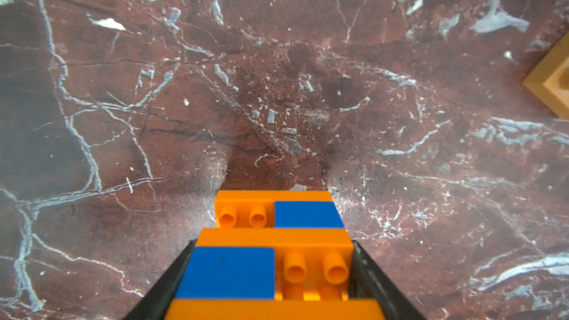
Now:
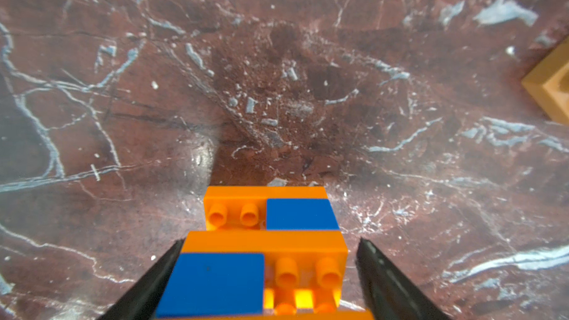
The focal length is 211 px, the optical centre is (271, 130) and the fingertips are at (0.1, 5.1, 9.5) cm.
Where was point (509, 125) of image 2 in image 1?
[517, 124]
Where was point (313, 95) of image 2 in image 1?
[328, 104]
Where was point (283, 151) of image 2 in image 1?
[302, 157]
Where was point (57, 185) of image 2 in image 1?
[94, 198]
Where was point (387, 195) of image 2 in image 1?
[404, 198]
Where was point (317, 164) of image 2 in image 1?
[335, 170]
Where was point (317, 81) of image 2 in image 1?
[331, 92]
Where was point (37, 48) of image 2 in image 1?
[87, 75]
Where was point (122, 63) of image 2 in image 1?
[159, 84]
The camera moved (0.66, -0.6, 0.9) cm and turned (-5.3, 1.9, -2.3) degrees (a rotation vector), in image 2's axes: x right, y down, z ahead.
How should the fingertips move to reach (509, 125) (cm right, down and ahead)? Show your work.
Match in image 1: (517, 124)
Lens distortion: small
Corrected for the turn = (517, 124) rotated by (5.3, -1.9, 2.3) degrees = (503, 114)
Disparity in y = 114 − 125 = -11 px
Pixels from centre = 114 − 130 = -16 px
Depth = (focal length × move down − pixels from centre × move ahead) / disparity = (211 × (-0.6) − (-16) × 0.9) / (-11) = (-126.6 − (-14.4)) / (-11) = -112.2 / (-11) = 10.2 cm
Right of the camera = (x − centre x) × depth / focal length = (509 − 271) × 10.2 / 211 = 11.5 cm
Down from the camera = (y − centre y) × depth / focal length = (125 − 130) × 10.2 / 211 = -0.2 cm
From the fingertips = (right, down, depth) − fingertips = (11.5, -0.2, 10.2) − (0.1, 5.1, 9.5) = (11.4, -5.3, 0.7) cm
Is that point where the fingertips would close? no
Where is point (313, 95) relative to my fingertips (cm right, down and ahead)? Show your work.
Match in image 1: (328, 104)
Lens distortion: small
Corrected for the turn = (328, 104) rotated by (5.3, -1.9, 2.3) degrees = (323, 86)
Disparity in x = 323 − 313 = 10 px
Pixels from centre = 323 − 271 = 52 px
Depth = (focal length × move right − pixels from centre × move ahead) / disparity = (211 × 0.66 − 52 × 0.9) / 10 = (139.26 − 46.8) / 10 = 92.46 / 10 = 9.2 cm
Right of the camera = (x − centre x) × depth / focal length = (313 − 271) × 9.2 / 211 = 1.8 cm
Down from the camera = (y − centre y) × depth / focal length = (95 − 130) × 9.2 / 211 = -1.5 cm
From the fingertips = (right, down, depth) − fingertips = (1.8, -1.5, 9.2) − (0.1, 5.1, 9.5) = (1.7, -6.6, -0.3) cm
Is that point where the fingertips would close? no
